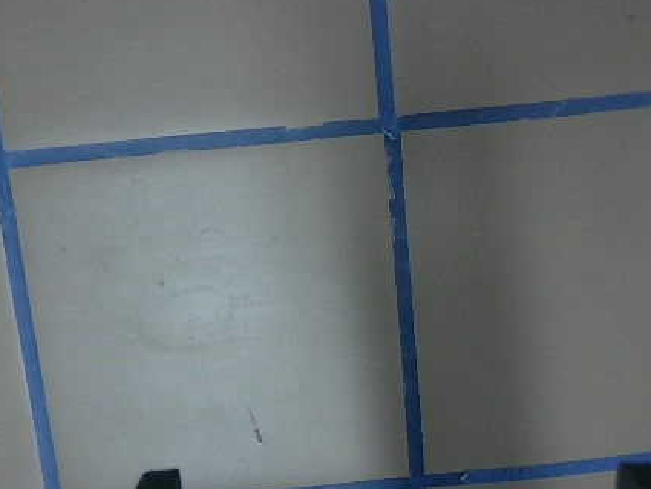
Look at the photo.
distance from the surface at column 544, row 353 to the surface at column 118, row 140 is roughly 303 mm
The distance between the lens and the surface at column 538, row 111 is 431 mm.
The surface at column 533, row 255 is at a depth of 450 mm.
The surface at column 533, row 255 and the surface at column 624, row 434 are 142 mm apart.
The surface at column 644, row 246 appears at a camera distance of 450 mm.
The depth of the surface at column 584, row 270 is 453 mm.
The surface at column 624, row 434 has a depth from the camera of 477 mm.
